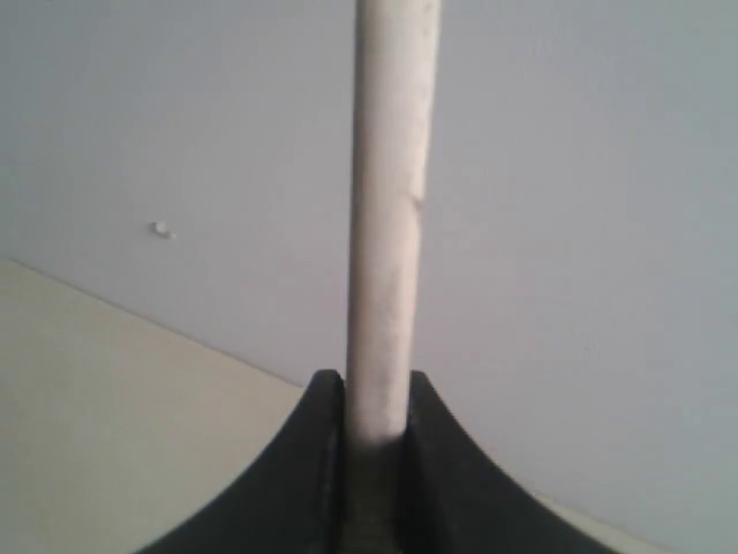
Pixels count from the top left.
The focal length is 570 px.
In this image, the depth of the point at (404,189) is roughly 7.5 cm.
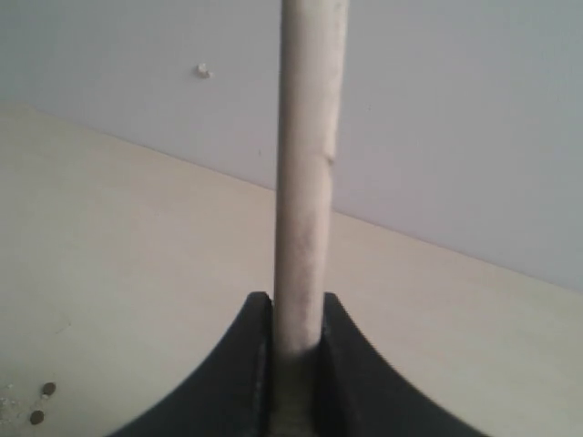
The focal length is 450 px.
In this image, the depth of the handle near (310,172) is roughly 7.7 cm.
